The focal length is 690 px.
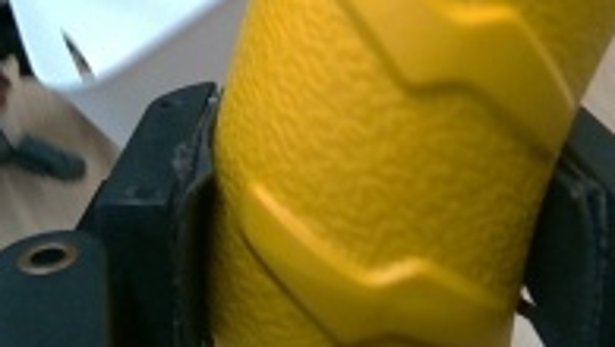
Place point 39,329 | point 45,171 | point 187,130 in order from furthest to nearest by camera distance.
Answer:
1. point 45,171
2. point 187,130
3. point 39,329

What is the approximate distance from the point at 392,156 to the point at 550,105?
0.057 feet

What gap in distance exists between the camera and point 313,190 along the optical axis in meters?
0.074

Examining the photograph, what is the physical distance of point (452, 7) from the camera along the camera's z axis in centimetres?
6.4

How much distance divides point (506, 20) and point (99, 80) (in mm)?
222

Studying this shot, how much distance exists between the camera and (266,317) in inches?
3.20

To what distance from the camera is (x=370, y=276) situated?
0.245ft

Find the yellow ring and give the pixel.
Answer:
(408, 83)

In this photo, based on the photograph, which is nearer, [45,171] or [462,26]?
[462,26]

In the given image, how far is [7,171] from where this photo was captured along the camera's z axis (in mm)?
498

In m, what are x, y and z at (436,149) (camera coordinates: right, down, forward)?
(0.013, -0.003, 0.070)

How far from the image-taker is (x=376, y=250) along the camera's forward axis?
0.243ft

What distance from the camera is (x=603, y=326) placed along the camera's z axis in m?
0.078

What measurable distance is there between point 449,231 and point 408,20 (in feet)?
0.076

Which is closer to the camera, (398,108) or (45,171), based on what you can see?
(398,108)

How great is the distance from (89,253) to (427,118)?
3.8cm

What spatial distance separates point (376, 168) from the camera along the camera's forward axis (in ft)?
0.233

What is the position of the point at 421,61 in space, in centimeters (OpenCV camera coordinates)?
(1.1, -1.1, 6.6)
